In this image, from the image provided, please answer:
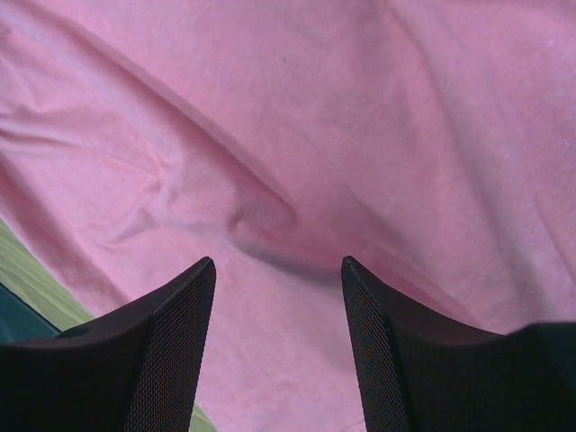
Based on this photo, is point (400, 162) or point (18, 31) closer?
point (400, 162)

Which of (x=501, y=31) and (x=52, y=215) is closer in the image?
(x=501, y=31)

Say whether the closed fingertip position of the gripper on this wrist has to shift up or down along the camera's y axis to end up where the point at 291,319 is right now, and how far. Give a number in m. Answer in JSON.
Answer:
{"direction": "down", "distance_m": 0.039}

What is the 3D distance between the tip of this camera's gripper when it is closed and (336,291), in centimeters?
4.9

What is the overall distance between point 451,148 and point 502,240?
0.045 metres

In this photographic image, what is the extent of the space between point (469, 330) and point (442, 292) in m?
0.097

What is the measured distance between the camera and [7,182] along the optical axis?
0.833 ft

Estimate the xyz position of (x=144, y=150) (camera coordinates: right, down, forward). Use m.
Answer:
(-0.082, -0.038, 0.197)

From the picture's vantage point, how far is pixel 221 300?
216mm

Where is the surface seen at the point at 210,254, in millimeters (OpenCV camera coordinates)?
(-47, 21, 206)

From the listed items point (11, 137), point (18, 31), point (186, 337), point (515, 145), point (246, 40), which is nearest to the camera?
point (186, 337)

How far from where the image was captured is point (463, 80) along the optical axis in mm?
131

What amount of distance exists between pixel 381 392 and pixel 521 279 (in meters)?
0.101

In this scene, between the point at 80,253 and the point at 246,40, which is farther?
the point at 80,253

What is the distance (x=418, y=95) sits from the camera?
138mm

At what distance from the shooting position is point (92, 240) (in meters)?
0.241

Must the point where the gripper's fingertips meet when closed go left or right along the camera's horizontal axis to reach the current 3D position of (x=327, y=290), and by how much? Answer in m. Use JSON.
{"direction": "right", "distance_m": 0.025}

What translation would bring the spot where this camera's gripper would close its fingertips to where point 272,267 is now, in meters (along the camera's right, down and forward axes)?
(-0.004, 0.008, 0.045)

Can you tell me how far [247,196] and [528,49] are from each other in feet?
0.427

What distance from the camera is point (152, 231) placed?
217 mm

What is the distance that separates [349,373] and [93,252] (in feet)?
0.620

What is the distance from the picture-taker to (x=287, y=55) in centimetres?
15.0

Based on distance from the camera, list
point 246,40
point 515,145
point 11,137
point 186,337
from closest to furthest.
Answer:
point 186,337 < point 515,145 < point 246,40 < point 11,137

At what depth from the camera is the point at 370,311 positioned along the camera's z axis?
0.094 meters

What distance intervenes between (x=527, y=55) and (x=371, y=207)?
0.261 feet

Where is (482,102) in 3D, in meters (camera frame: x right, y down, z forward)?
(0.072, -0.043, 0.131)

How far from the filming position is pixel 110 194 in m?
0.219
